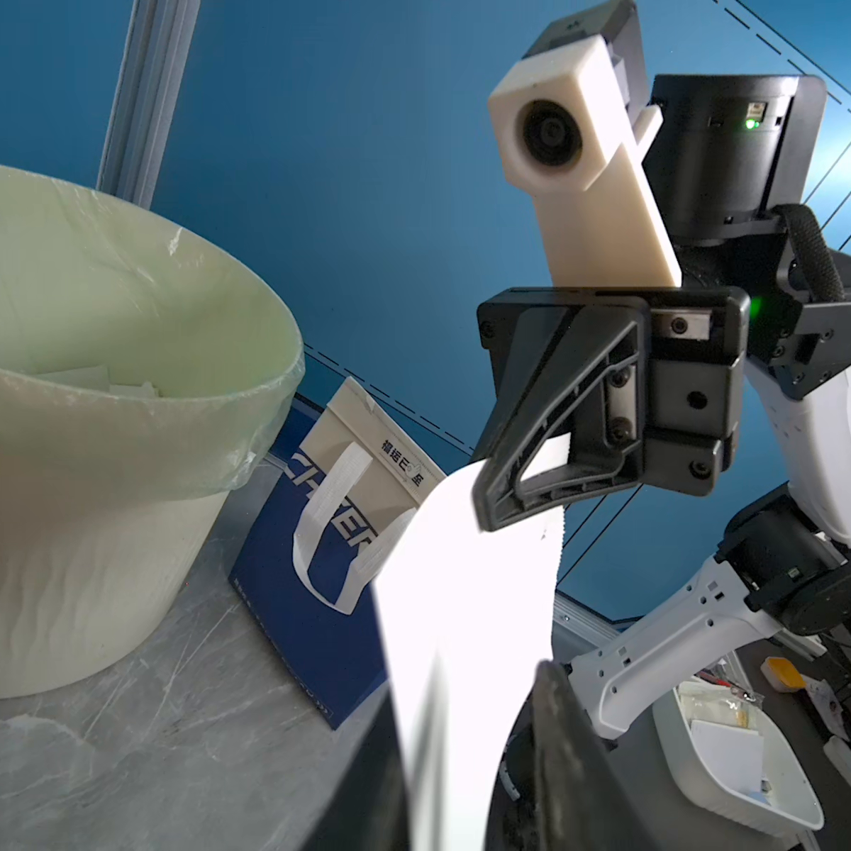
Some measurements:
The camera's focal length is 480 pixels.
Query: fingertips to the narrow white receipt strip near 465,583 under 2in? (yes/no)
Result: yes
